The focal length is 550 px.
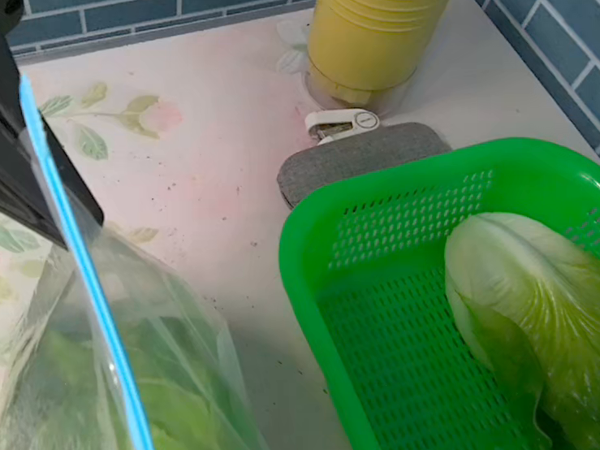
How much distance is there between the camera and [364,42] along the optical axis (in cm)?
52.3

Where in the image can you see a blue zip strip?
(109, 331)

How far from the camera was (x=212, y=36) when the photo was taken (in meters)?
0.636

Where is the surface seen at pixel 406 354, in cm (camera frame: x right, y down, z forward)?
(7.8, 9.8, 49.0)

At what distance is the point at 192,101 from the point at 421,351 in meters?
0.317

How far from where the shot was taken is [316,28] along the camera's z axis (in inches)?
21.52

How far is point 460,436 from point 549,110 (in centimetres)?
35.7

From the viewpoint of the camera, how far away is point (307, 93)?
2.034 feet

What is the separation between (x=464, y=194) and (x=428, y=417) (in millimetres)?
168

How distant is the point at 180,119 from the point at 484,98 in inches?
12.87

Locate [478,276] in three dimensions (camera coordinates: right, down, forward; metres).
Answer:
(0.125, 0.035, 0.467)

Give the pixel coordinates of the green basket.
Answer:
(316, 298)

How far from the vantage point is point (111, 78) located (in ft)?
1.898

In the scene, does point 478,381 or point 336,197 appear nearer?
point 336,197

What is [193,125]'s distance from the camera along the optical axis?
1.863 ft

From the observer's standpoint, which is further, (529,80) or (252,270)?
(529,80)

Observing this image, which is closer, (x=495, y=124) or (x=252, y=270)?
(x=252, y=270)

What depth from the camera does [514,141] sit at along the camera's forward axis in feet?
1.616

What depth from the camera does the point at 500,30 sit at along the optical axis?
72.7 cm
